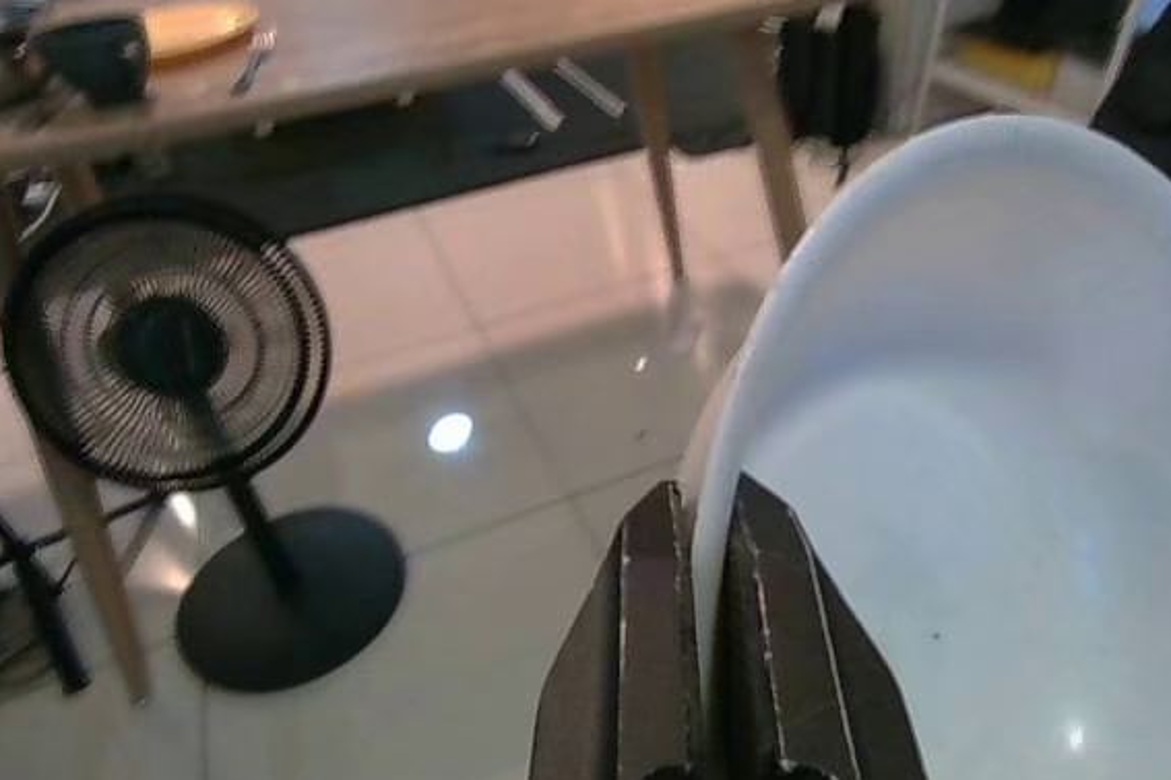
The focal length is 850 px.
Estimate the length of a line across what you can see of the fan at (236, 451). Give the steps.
Real span ~ 58.9 cm
Edges: (83, 213), (362, 647)
Apparent span = sqrt((362 - 83)**2 + (647 - 213)**2) = 516 px
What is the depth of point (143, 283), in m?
0.843
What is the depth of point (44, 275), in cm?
79.7
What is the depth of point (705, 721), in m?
0.076
